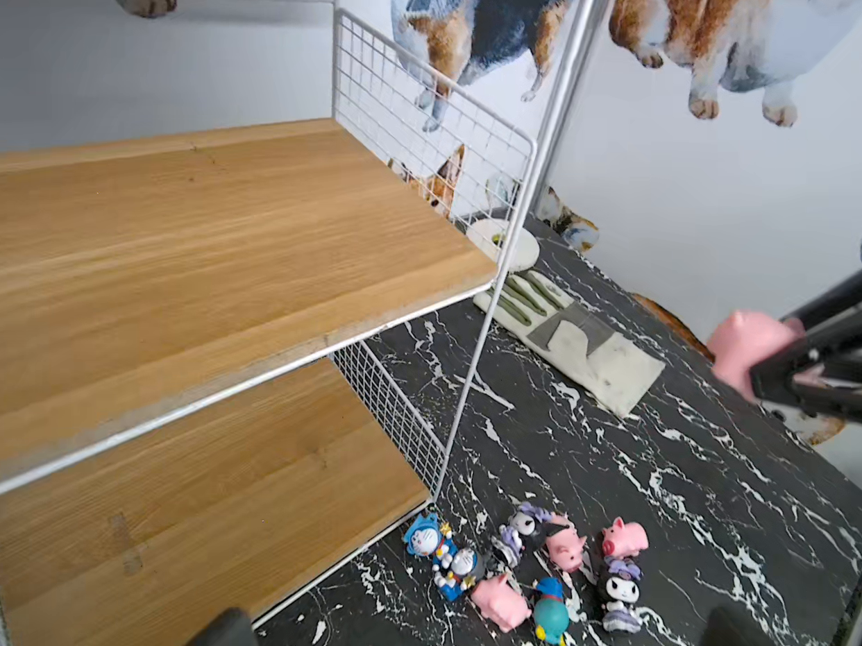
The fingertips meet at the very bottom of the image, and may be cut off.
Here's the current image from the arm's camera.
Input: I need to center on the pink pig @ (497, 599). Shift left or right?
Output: Right, as far as I can tell.
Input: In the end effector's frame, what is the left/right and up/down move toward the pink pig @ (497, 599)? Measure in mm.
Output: The gripper should go 13 millimeters to the right and 238 millimeters down.
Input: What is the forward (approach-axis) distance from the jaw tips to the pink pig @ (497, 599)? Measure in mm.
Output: 195 millimeters or so.
